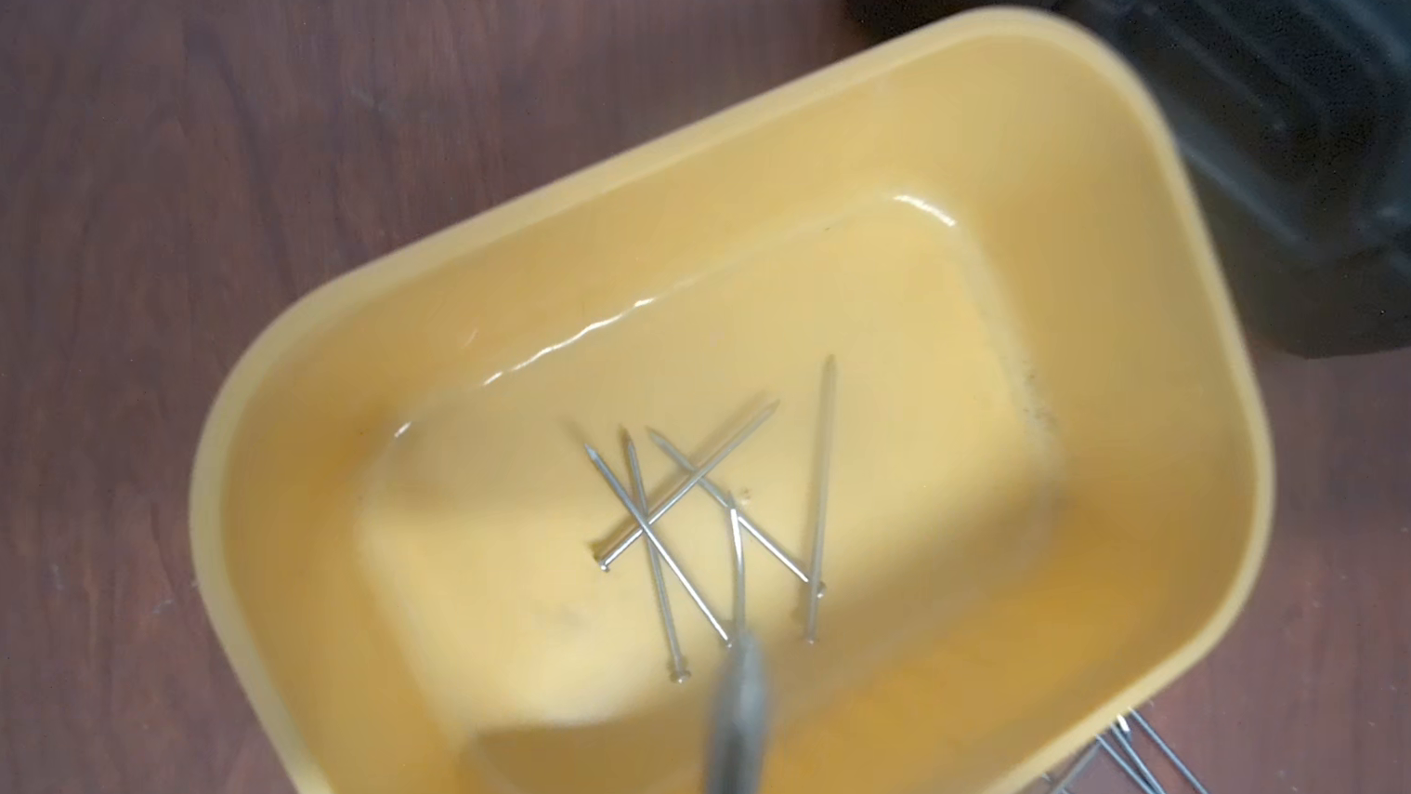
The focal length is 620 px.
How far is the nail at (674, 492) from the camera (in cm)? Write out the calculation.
Actual span ≈ 7.5 cm
Edge pixels: (599, 564), (771, 401)
Apparent span = √((771 - 599)² + (564 - 401)²) = 237 px
Distance from the camera = focal length · actual span / apparent span = 620 · 7.5 / 237 = 19.6 cm
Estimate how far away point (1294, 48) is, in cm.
18.2
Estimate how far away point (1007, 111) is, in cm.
17.2
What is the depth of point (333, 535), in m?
0.177
